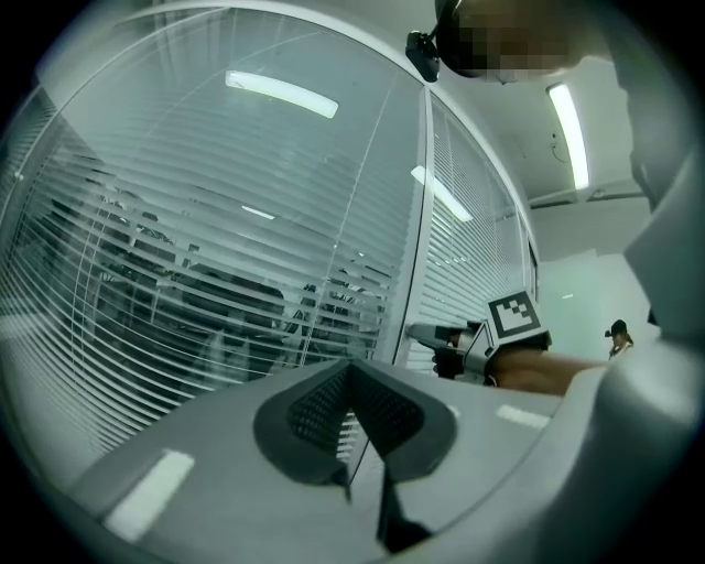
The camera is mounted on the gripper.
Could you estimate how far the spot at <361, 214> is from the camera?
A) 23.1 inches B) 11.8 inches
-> B
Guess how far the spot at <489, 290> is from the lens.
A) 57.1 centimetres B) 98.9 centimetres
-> A
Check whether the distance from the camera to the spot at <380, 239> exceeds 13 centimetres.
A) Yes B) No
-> A
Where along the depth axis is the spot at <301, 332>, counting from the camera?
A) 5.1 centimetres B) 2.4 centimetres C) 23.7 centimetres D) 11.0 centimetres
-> C
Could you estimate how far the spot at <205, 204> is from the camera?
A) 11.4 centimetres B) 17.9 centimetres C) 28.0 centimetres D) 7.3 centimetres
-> B
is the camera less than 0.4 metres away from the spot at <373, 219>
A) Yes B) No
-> A
